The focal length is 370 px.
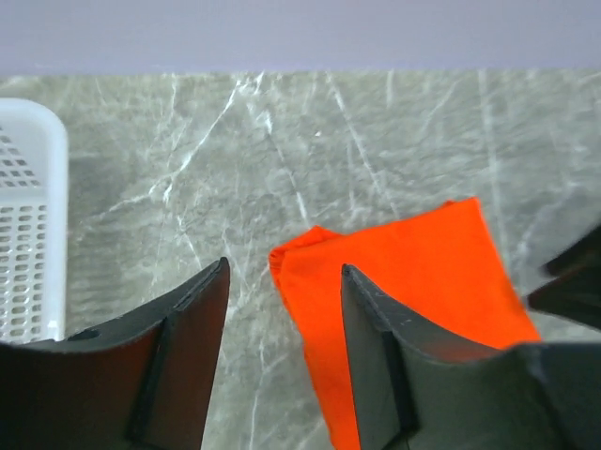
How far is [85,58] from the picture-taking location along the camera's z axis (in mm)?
405

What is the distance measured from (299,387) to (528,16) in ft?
1.74

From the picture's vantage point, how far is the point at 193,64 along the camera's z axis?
0.44 metres

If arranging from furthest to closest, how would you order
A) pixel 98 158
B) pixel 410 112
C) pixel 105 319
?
pixel 410 112, pixel 98 158, pixel 105 319

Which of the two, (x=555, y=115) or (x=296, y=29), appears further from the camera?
(x=555, y=115)

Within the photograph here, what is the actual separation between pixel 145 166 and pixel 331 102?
0.24 metres

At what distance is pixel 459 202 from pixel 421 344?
41.8 centimetres

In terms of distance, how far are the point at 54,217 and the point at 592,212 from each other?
0.62 metres

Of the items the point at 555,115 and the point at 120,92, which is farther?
the point at 555,115

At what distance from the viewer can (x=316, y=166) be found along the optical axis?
16.94 inches

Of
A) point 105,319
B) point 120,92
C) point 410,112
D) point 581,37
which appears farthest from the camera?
point 581,37

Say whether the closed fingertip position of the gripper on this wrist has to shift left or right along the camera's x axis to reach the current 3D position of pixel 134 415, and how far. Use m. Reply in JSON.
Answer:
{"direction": "left", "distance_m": 0.025}

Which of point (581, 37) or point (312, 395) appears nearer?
point (312, 395)

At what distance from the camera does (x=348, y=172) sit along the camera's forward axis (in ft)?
1.43

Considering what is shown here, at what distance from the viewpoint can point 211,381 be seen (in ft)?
0.41

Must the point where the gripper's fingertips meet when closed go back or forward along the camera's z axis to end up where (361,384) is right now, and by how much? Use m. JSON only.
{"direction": "back", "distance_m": 0.046}

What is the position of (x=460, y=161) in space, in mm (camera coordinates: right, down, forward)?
(210, -86, 476)

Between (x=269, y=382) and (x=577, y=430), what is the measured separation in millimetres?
349

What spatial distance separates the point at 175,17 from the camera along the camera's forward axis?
37.6cm

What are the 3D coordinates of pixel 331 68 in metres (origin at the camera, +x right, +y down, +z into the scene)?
(0.042, -0.208, 0.480)

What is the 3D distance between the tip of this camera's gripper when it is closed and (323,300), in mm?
228

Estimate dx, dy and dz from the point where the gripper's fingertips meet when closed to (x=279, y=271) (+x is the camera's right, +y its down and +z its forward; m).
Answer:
(-0.014, 0.027, 0.224)

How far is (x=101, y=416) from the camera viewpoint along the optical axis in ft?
0.20

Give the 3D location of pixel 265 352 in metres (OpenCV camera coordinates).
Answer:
(-0.033, 0.121, 0.356)

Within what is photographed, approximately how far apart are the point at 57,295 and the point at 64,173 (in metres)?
0.09

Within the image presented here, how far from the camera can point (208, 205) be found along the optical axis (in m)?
0.39

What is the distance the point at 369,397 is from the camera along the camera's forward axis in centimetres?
9.2
